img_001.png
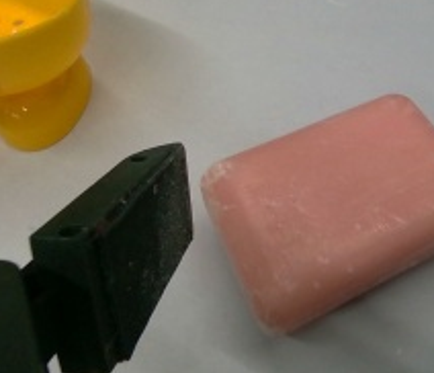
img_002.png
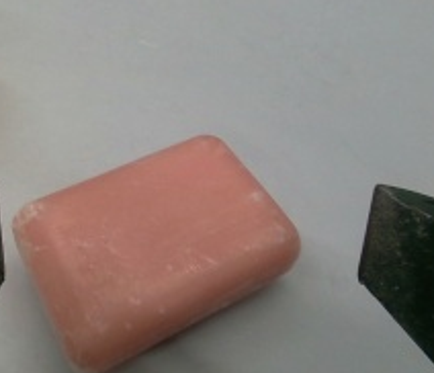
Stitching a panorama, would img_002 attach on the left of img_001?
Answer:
No
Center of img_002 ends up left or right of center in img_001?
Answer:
Right
